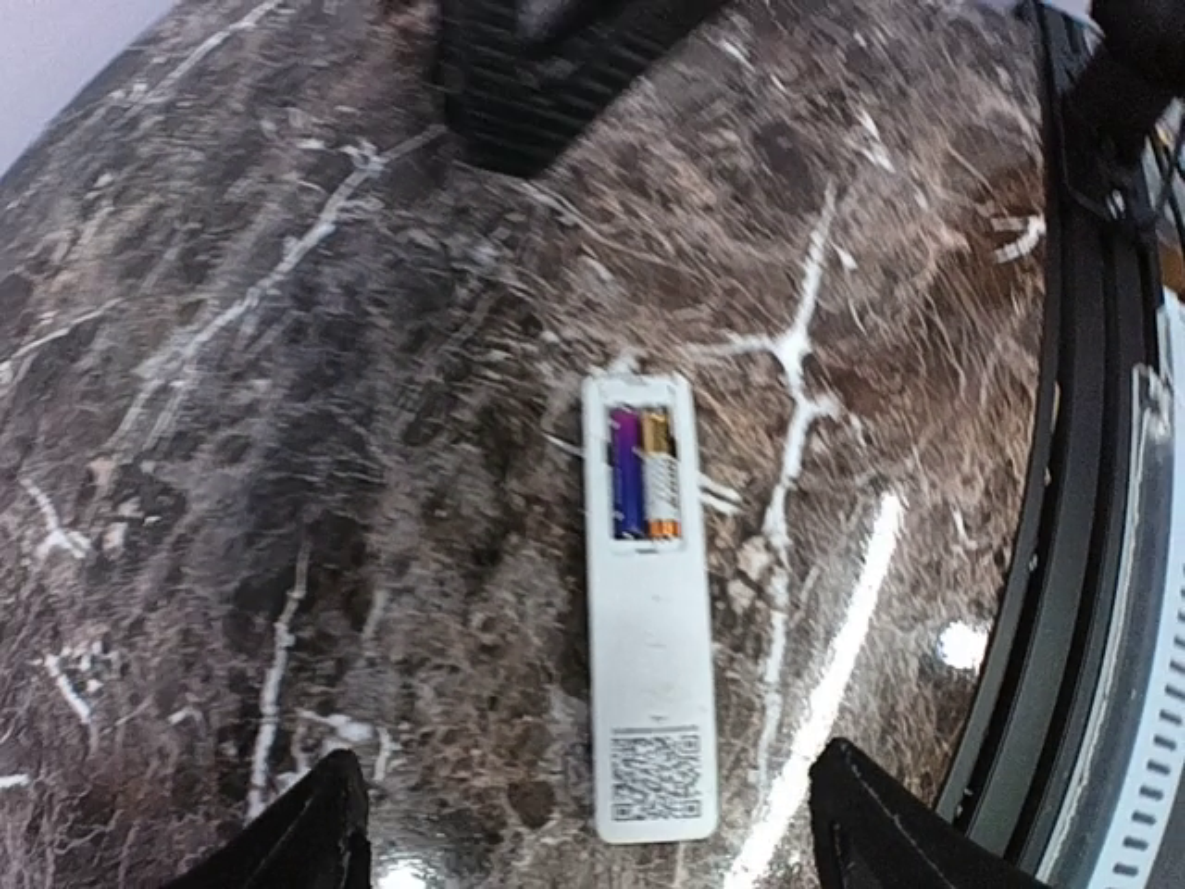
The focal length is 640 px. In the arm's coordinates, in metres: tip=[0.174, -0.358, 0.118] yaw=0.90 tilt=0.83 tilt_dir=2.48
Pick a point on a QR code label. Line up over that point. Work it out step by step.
QR code label: pixel (656, 767)
Spot straight below the gripper: (595, 750)
Offset right in the image ≈ 0.017 m
Offset up in the image ≈ -0.006 m
Image right, in the arm's axes = (cos(yaw), sin(yaw)) = (cos(0.90), sin(0.90)) = (0.622, 0.783)
Image up, in the arm's axes = (-sin(yaw), cos(yaw)) = (-0.783, 0.622)
Move = offset right · image right + offset up · image up = 0.017 · (0.622, 0.783) + (-0.006) · (-0.783, 0.622) = (0.015, 0.010) m
Goal = tip + move = (0.174, -0.358) + (0.015, 0.010) = (0.189, -0.348) m
Distance to move = √(0.015² + 0.010²) = 0.018 m
Lined up before the move (within 0.02 m)? 0.018 < 0.02, so yes
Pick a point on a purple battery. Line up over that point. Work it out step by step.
Purple battery: pixel (623, 421)
Spot straight below the gripper: (595, 750)
Offset right in the image ≈ 0.011 m
Offset up in the image ≈ 0.103 m
Image right, in the arm's axes = (cos(yaw), sin(yaw)) = (cos(0.90), sin(0.90)) = (0.622, 0.783)
Image up, in the arm's axes = (-sin(yaw), cos(yaw)) = (-0.783, 0.622)
Move = offset right · image right + offset up · image up = 0.011 · (0.622, 0.783) + 0.103 · (-0.783, 0.622) = (-0.074, 0.073) m
Goal = tip + move = (0.174, -0.358) + (-0.074, 0.073) = (0.100, -0.285) m
Distance to move = √((-0.074)² + 0.073²) = 0.104 m
Lined up before the move (within 0.02 m)? 0.104 ≥ 0.02, so no
